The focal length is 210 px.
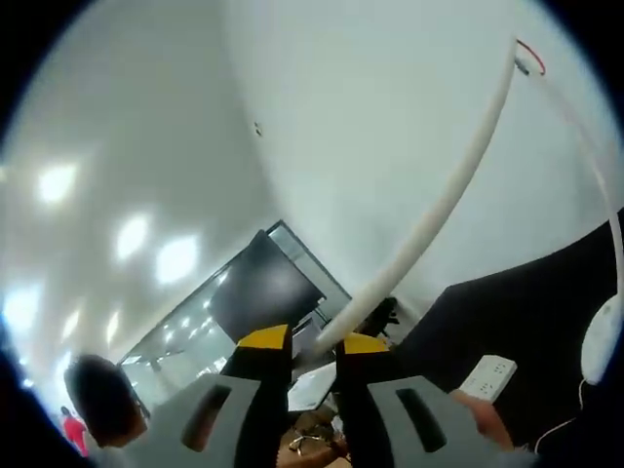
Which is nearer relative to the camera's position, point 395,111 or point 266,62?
point 395,111

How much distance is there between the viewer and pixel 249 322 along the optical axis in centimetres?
89.4

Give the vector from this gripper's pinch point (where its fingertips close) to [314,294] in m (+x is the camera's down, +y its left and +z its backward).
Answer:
(0.161, 0.008, -0.611)

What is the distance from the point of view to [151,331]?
254.5 cm

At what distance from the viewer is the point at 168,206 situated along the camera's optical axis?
4.864ft

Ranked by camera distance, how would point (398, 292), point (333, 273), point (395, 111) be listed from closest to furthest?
point (395, 111), point (398, 292), point (333, 273)

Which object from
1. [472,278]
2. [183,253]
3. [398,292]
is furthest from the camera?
[183,253]

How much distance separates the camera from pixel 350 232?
1.363 m

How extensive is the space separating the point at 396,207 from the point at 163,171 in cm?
160.2

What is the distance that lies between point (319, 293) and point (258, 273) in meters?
0.268

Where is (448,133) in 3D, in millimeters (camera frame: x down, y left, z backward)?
(-260, -341, -389)

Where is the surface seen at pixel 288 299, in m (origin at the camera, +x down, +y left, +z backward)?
(0.252, 0.100, -0.786)

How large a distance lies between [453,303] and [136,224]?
2248 millimetres

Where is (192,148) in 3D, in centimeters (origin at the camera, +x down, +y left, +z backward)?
(-67.1, 92.6, -128.2)

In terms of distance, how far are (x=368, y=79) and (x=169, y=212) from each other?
1.839 m

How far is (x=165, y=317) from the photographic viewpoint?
259.4 centimetres

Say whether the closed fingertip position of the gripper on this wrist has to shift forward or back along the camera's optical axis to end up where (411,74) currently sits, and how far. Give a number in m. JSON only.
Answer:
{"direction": "forward", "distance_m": 0.218}

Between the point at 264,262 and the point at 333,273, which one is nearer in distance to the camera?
the point at 264,262

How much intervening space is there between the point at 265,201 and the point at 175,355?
10.849 feet

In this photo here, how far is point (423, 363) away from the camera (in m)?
0.486

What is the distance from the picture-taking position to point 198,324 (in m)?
2.762

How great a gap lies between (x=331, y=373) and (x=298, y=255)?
7.490 ft

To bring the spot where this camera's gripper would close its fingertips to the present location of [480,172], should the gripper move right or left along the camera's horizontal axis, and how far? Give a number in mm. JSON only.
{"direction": "right", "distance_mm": 414}

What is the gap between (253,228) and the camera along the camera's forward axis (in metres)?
2.724

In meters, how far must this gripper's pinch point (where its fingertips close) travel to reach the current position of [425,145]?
0.565

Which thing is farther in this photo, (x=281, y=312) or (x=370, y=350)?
(x=281, y=312)

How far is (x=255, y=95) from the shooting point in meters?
1.038
